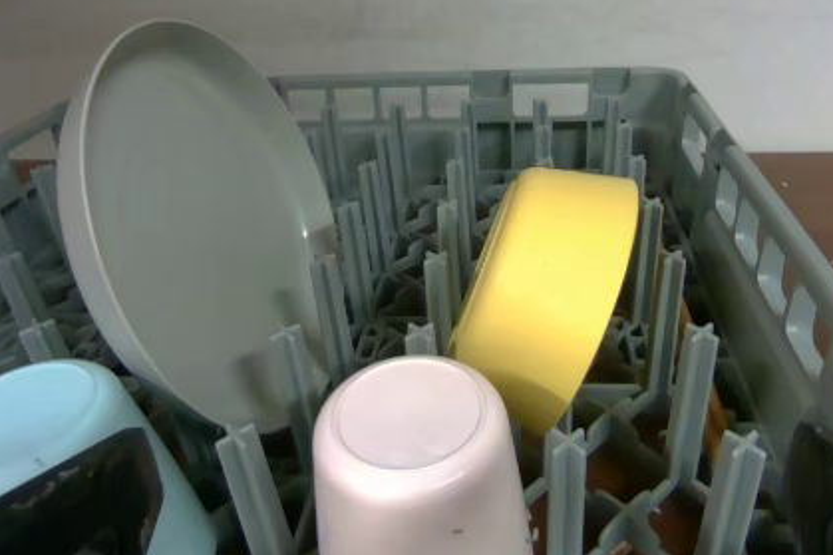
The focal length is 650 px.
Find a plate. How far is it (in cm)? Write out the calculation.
Pixel: (193, 201)
Edge pixels: (121, 36), (278, 428)
Size in the image = sqrt((278 - 121)^2 + (428 - 36)^2) = 422 px
Real size ≈ 17.0 cm
Depth = focal length * real size / size in the image = 650 * 17.0 / 422 = 26.2 cm
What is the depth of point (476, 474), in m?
0.18
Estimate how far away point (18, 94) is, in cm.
63.4
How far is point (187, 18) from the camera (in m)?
0.58
